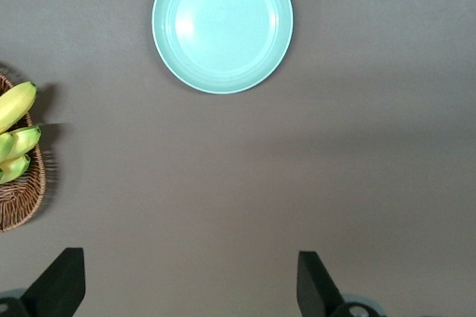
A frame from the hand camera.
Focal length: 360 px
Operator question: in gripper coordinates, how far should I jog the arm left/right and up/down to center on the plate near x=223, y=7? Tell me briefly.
Go 2.2 centimeters to the right and 21.5 centimeters up.

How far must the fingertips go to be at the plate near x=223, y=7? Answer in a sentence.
The separation between the fingertips and the plate near x=223, y=7 measures 43.6 centimeters.

